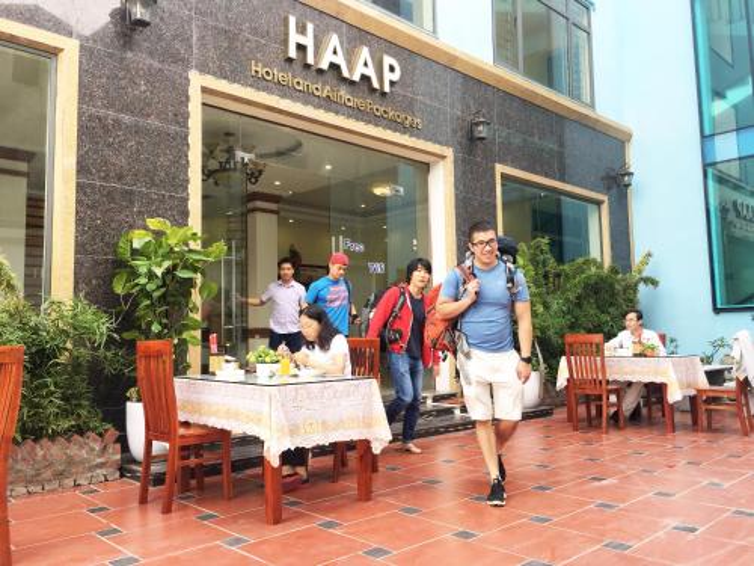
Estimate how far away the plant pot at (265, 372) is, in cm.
407.4
